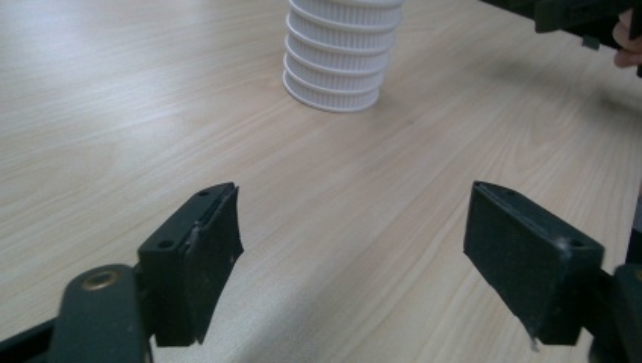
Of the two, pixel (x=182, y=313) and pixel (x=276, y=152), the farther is pixel (x=276, y=152).
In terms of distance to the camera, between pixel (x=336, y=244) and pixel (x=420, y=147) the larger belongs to pixel (x=420, y=147).
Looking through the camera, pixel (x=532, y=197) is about 8 inches away.
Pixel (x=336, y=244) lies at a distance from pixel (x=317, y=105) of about 5 inches.
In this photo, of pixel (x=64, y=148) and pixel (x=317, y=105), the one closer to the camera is pixel (x=64, y=148).
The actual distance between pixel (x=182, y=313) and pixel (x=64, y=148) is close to 7 inches.
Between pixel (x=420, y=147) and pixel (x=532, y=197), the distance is 3 inches.
